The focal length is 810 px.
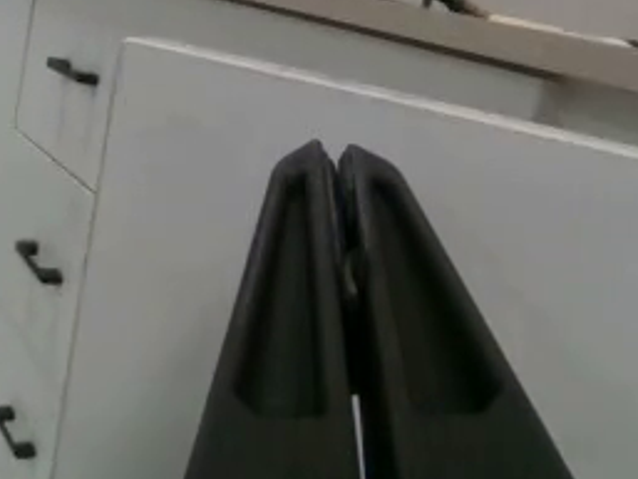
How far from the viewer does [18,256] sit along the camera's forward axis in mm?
965

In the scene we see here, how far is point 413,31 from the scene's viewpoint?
0.48 metres

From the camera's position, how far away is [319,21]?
56.5 centimetres

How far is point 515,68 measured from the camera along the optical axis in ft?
1.40

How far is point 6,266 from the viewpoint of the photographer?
1.02 m

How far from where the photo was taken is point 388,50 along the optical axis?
513 mm
